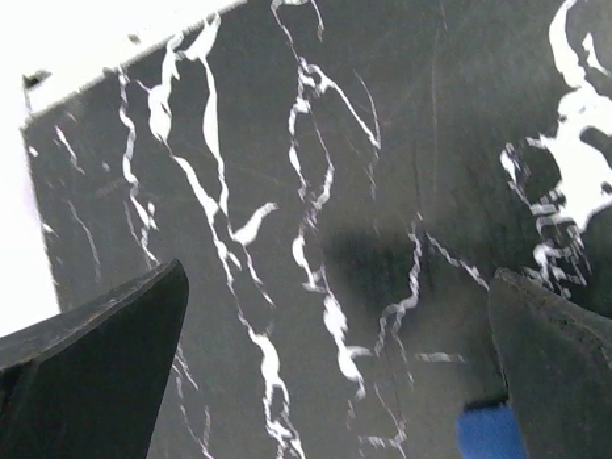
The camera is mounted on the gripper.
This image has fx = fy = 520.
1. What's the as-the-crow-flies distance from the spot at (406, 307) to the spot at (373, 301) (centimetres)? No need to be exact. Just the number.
1
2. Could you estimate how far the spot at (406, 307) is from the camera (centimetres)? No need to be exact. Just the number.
16
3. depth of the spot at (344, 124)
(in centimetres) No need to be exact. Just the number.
17
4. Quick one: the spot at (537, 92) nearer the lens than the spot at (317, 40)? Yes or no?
Yes.
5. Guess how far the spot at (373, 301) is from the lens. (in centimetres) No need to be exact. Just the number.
17
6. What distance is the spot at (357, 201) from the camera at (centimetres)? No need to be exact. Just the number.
17
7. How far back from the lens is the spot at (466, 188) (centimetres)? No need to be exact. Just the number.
15
